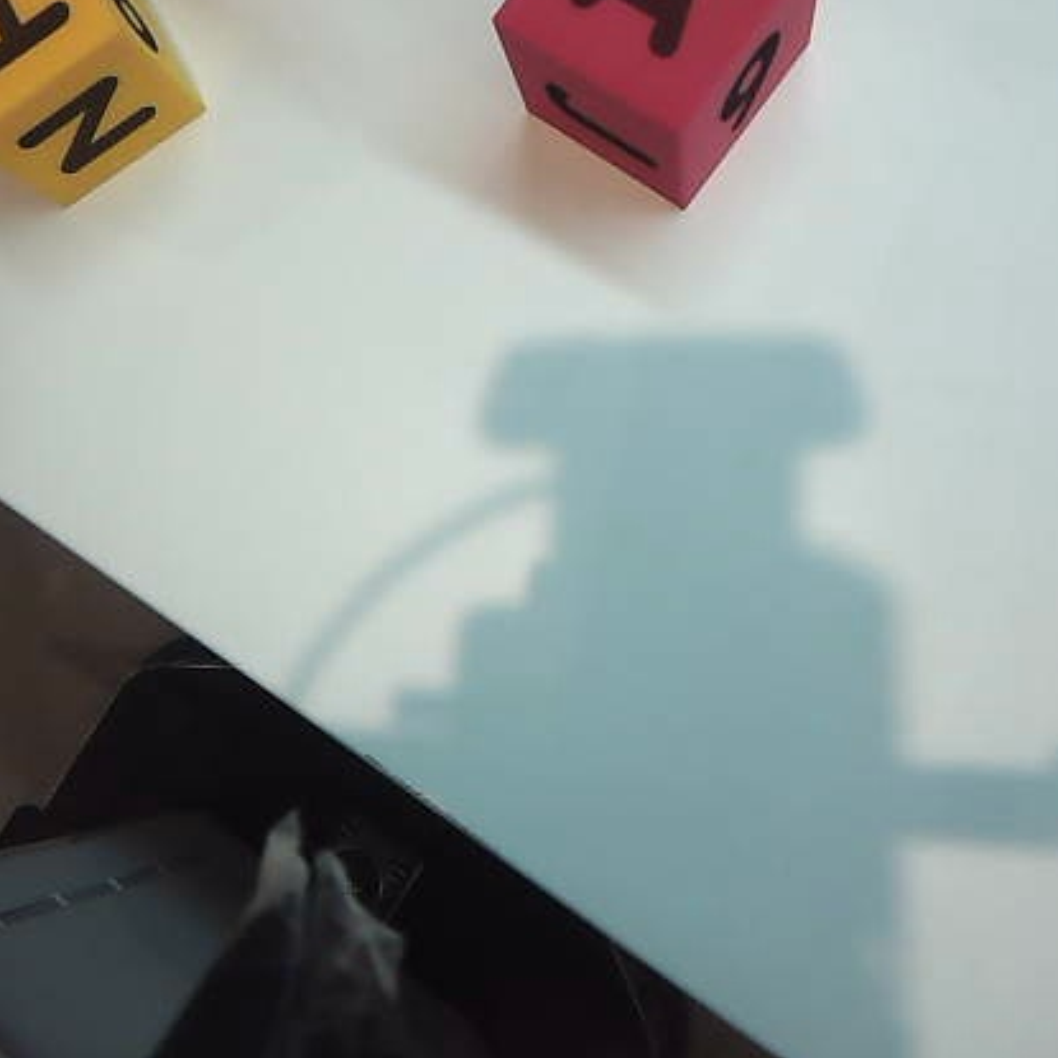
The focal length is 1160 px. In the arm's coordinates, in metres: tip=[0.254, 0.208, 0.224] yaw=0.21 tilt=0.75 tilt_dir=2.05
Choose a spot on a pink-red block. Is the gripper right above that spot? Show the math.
Pink-red block: at (661, 14)
Where the gripper would land: (578, 729)
Gap right in the picture ≈ 0.024 m
Gap up in the picture ≈ 0.151 m
Picture right, in the arm's axes = (cos(yaw), sin(yaw)) = (cos(0.21), sin(0.21)) = (0.978, 0.208)
Picture up, in the arm's axes = (-sin(yaw), cos(yaw)) = (-0.208, 0.978)
Move = gap right * picture right + gap up * picture up = 0.024 * (0.978, 0.208) + 0.151 * (-0.208, 0.978) = (-0.008, 0.153) m
Target = tip + move = (0.254, 0.208) + (-0.008, 0.153) = (0.246, 0.361) m
Distance to move = sqrt((-0.008)^2 + 0.153^2) = 0.153 m
Lined up (within 0.02 m)? 0.153 >= 0.02, so no
